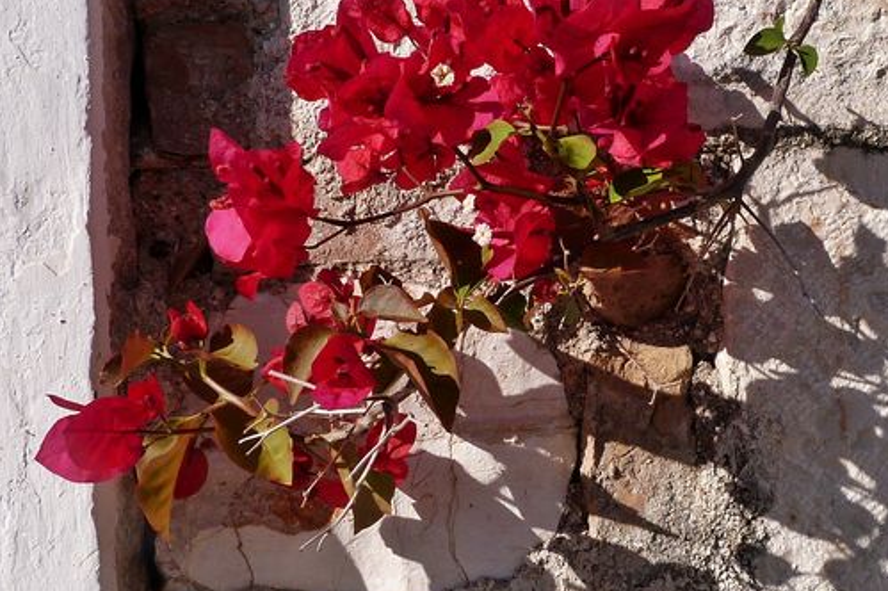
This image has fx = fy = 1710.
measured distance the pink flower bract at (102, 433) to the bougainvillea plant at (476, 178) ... 152 mm
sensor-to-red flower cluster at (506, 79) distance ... 575 mm
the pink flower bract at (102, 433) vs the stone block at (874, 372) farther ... The stone block
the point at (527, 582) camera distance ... 655 mm
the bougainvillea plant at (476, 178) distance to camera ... 588 mm
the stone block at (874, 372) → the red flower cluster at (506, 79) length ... 194 mm
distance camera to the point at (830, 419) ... 664 mm
